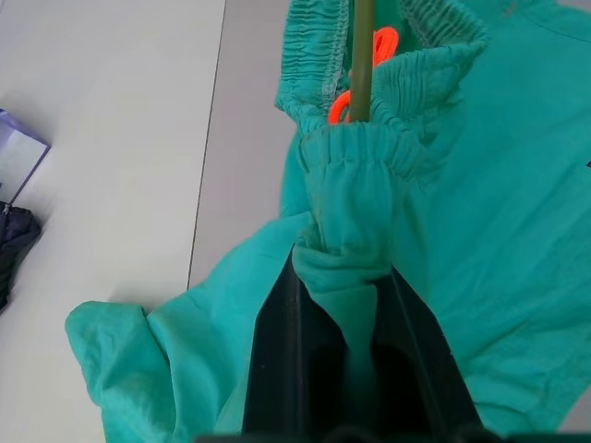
(1) What's the spatial distance between point 453,310 and point 205,319 (millimeters)?
Solution: 151 millimetres
(2) what depth is point 453,310 at
I need it in millimeters.
Solution: 202 millimetres
(3) Need to know the nearer one: point 224,347 or point 353,366.
Solution: point 353,366
